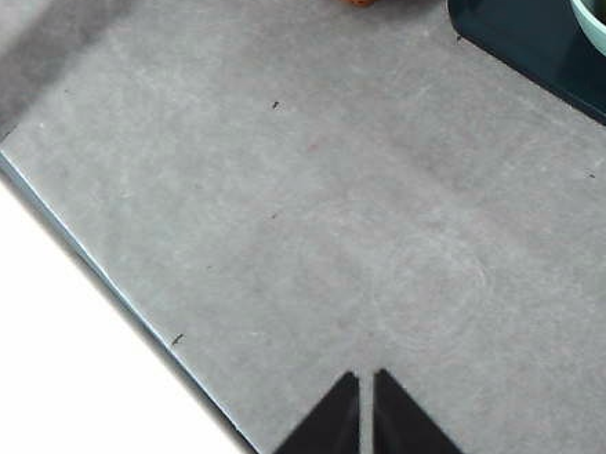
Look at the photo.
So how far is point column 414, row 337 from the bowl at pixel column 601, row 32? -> roughly 17.4 cm
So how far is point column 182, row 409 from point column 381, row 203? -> roughly 16.1 cm
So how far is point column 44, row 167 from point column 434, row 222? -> roughly 28.1 cm
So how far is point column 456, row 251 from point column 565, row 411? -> roughly 9.6 cm
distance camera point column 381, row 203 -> roughly 35.3 cm
